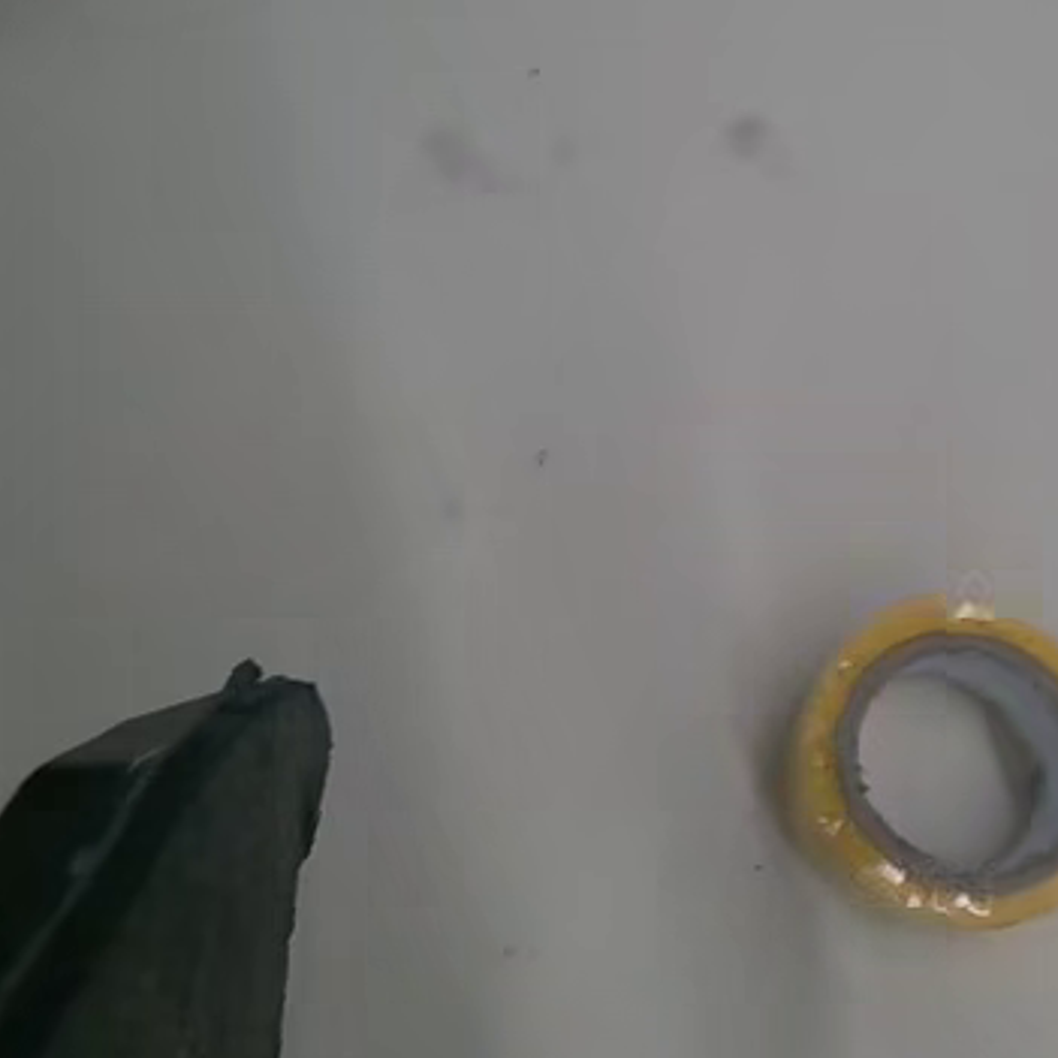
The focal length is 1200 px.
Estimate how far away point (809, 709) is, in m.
0.168
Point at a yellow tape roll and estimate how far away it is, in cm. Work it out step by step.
Location: (1008, 661)
Edge pixels: (922, 915), (1009, 623)
Span in the image = √((1009 − 922)² + (915 − 623)²) = 305 px
Actual span ≈ 4.4 cm
Distance = focal length × actual span / span in the image = 1200 × 4.4 / 305 = 17.3 cm
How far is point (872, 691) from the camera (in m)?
0.168
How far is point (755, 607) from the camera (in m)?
0.183
